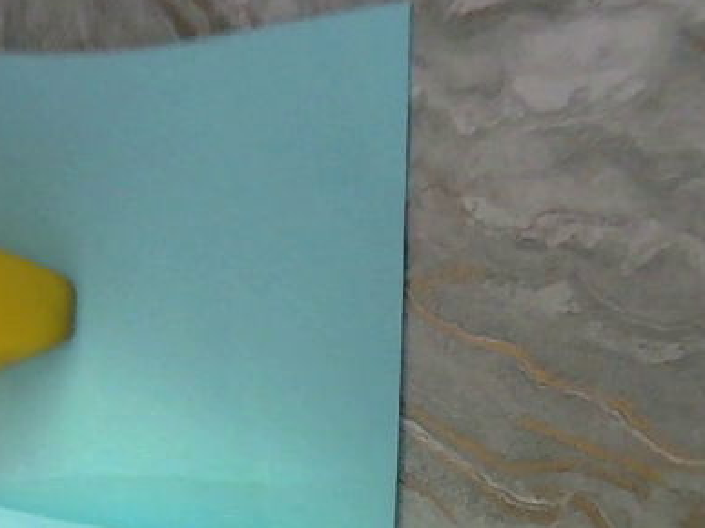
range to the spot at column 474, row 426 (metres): 0.122
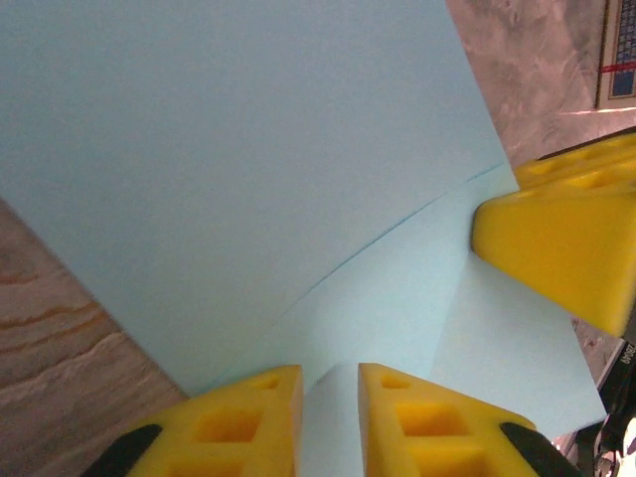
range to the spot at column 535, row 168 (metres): 0.125
